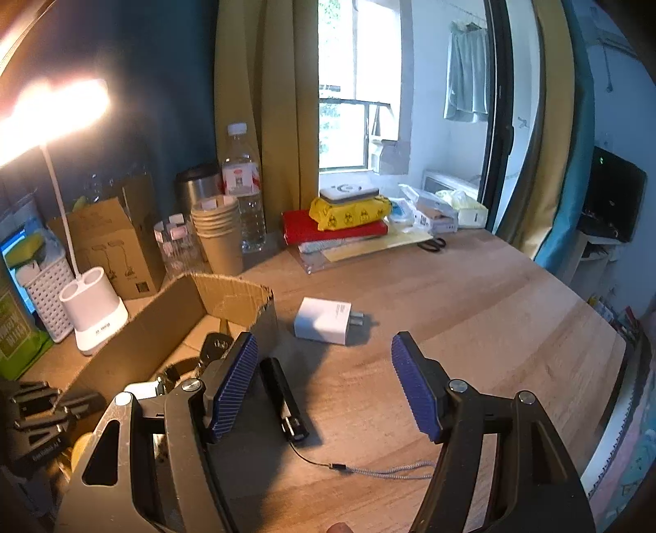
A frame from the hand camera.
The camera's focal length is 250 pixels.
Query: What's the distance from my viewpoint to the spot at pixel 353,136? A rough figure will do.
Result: 209 centimetres, roughly.
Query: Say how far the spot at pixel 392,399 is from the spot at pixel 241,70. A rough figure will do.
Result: Roughly 49 centimetres in a straight line.
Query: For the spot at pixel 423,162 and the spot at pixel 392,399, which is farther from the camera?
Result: It would be the spot at pixel 423,162.
